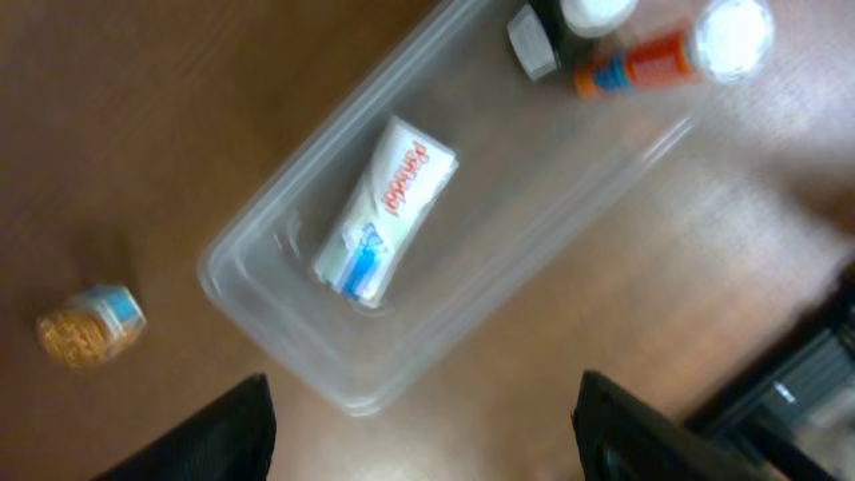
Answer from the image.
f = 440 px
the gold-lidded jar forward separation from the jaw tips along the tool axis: 16.4cm
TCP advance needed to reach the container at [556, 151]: 25.5cm
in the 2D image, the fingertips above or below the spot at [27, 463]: above
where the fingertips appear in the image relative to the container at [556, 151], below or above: below
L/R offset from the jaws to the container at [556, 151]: right 9.6cm
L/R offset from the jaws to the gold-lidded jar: left 23.3cm
